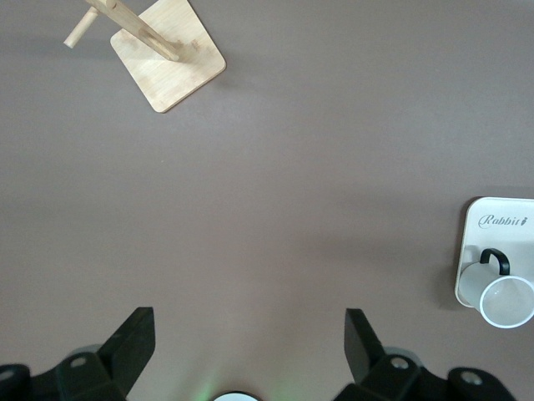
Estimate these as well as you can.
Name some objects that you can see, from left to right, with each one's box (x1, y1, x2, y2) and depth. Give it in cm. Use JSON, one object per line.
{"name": "wooden mug rack", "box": [64, 0, 226, 113], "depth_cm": 51.2}
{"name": "white tray", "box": [455, 197, 534, 307], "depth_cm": 60.8}
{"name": "white mug", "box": [459, 248, 534, 328], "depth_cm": 61.1}

